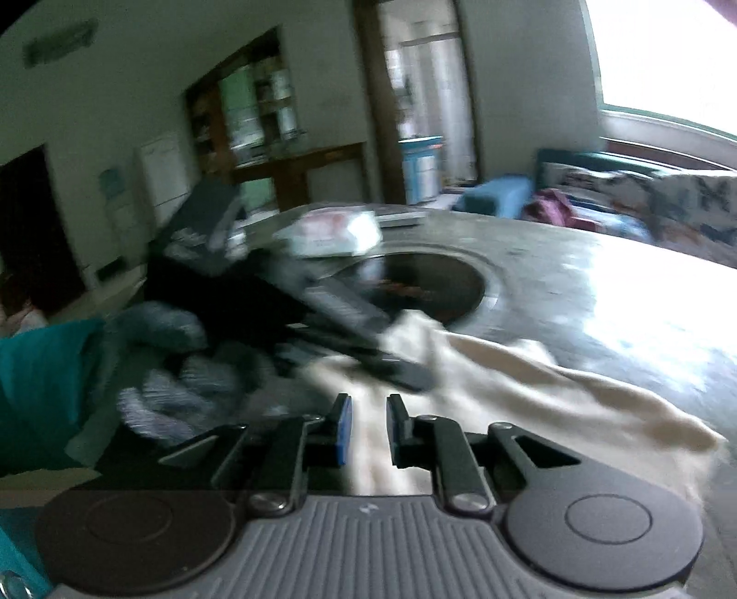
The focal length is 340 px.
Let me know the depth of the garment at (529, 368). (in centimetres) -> 22.0 cm
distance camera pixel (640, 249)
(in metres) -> 0.392 m
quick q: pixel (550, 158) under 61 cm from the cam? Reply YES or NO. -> NO
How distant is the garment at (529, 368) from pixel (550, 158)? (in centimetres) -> 181.6 cm
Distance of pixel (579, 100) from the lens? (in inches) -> 52.3 in
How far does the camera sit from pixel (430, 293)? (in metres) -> 0.365 m
